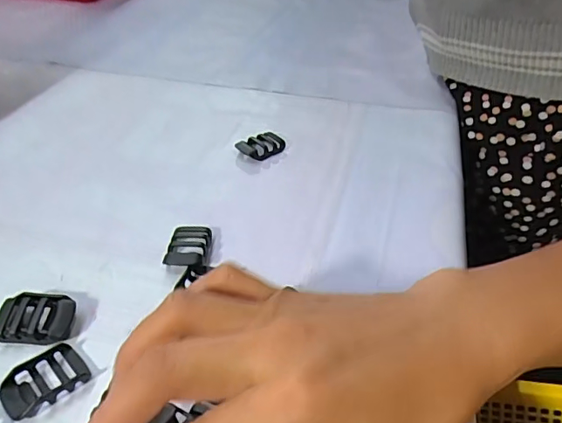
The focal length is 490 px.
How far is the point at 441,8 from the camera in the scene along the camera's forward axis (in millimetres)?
419

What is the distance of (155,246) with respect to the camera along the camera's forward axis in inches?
12.34

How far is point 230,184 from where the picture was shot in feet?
1.194

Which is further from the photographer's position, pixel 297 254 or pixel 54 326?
pixel 297 254

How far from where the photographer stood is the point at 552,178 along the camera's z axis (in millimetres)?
433

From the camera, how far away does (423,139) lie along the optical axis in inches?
16.43

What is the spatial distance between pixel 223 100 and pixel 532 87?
274 mm

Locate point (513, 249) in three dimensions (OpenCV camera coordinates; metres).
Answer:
(0.230, 0.037, 0.484)

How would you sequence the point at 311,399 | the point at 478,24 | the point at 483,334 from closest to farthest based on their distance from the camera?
the point at 311,399
the point at 483,334
the point at 478,24

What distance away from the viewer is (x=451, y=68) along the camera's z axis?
461mm

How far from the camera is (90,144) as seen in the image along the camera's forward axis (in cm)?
42.1

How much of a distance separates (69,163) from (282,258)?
8.18 inches

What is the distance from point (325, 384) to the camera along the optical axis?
0.506 ft

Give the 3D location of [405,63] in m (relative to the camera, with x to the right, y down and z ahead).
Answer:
(0.136, -0.161, 0.534)

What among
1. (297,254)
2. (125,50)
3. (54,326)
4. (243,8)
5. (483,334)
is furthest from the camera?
(243,8)

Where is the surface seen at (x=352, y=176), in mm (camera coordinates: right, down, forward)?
(55, -26, 376)

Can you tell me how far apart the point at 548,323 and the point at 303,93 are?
1.127ft

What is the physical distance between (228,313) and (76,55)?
0.488m

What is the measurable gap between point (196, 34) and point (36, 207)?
37.1cm

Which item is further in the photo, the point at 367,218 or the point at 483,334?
the point at 367,218

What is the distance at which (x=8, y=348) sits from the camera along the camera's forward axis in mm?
257

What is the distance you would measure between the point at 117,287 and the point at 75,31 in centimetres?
45.2

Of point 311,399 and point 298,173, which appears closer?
point 311,399
